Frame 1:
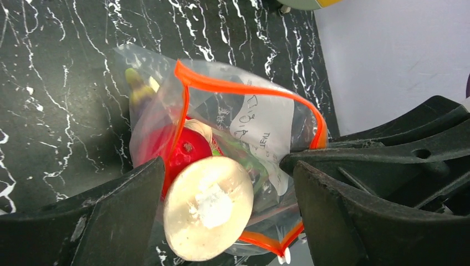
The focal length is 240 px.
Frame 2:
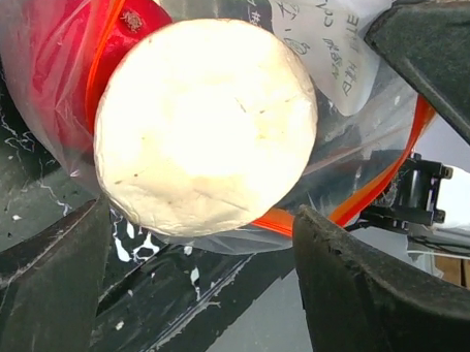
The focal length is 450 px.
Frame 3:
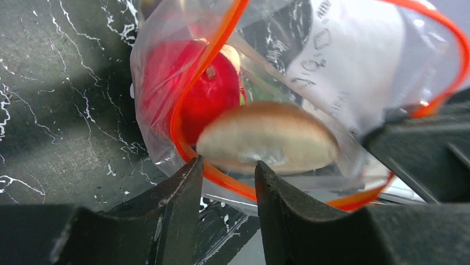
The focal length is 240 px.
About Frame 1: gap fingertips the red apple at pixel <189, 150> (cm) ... 5.3
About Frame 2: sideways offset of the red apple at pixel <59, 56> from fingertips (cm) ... left: 4.6
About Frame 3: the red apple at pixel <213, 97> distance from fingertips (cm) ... 4.3
